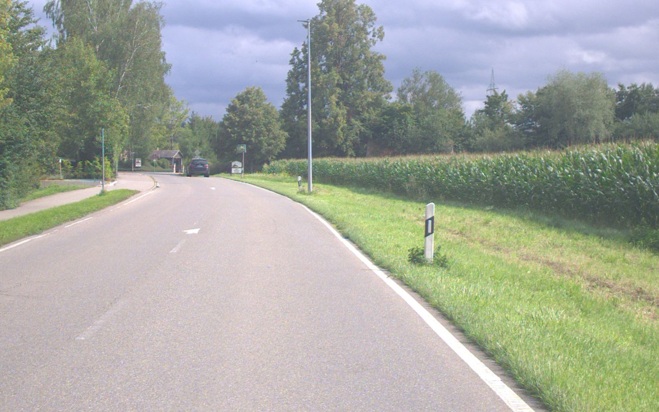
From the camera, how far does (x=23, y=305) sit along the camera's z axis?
1526 cm

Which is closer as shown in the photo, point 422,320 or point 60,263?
point 422,320

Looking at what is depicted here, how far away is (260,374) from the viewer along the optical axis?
10.3 m

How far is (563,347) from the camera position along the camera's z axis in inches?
462

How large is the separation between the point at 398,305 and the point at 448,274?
9.52 feet

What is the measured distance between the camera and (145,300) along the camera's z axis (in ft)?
51.2

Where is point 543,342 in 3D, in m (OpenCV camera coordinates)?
(1.73, 1.10, 11.76)

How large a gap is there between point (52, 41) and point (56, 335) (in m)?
48.0

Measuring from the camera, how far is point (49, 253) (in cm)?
2397

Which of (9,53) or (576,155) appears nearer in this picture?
(576,155)

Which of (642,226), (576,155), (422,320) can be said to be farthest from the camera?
(576,155)

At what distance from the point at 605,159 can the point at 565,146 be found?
5.51 metres

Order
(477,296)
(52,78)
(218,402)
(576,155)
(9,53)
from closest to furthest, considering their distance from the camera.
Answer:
(218,402)
(477,296)
(576,155)
(9,53)
(52,78)

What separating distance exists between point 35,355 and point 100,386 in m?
1.76

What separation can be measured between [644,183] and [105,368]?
25071mm

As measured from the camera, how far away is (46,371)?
10.3 m

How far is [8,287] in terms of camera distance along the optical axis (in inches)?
688

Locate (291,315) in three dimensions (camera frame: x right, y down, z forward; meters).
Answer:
(-0.38, 1.07, 14.37)

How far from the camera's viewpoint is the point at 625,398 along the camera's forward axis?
8.98m

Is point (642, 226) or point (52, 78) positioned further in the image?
point (52, 78)

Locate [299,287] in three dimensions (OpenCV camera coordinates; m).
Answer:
(-0.37, 0.98, 17.71)

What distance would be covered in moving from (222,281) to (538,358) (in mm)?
8375

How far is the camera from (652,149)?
33.3m
